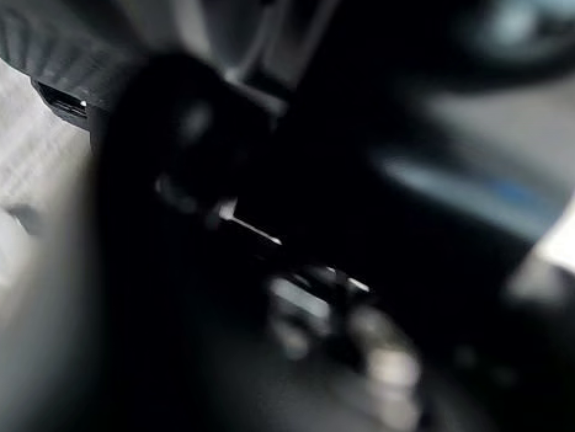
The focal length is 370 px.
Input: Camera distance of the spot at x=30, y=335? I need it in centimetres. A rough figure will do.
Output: ~7 centimeters
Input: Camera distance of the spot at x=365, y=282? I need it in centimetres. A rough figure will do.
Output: ~7 centimeters
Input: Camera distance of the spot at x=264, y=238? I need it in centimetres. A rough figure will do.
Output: ~7 centimeters
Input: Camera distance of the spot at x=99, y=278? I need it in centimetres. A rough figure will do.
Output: ~7 centimeters
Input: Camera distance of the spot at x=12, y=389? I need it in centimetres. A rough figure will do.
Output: ~7 centimeters
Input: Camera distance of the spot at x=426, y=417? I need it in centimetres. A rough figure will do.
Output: ~7 centimeters
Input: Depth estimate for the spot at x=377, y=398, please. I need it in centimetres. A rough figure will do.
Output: ~7 centimeters
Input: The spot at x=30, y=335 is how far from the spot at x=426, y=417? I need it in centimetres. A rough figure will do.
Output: ~7 centimeters
